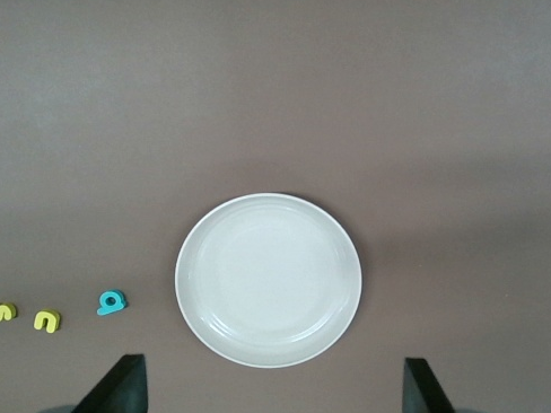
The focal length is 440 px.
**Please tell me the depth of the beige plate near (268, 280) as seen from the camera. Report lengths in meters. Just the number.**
0.490

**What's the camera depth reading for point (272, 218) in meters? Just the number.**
0.474

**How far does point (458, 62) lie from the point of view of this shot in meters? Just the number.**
0.434

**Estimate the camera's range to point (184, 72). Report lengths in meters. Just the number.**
0.453

